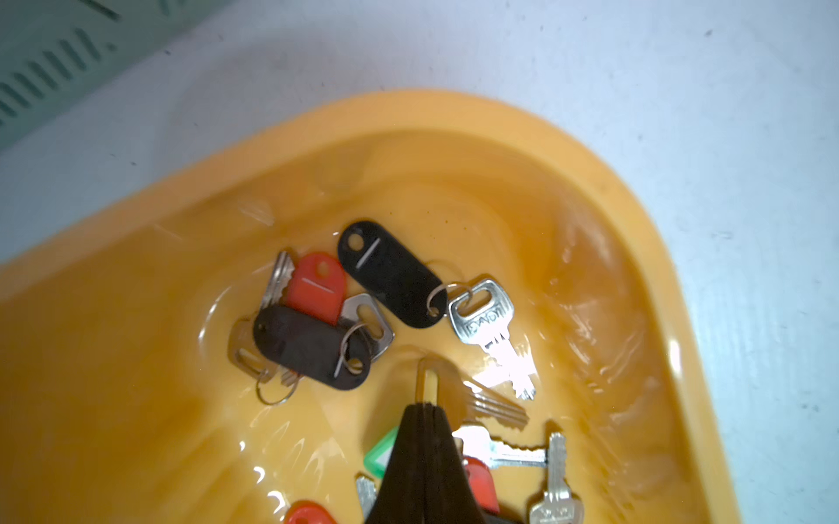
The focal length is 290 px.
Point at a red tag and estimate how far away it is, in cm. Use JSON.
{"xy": [316, 290], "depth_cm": 11.6}
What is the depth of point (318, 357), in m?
0.114
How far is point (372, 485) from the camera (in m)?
0.131
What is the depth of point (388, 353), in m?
0.122
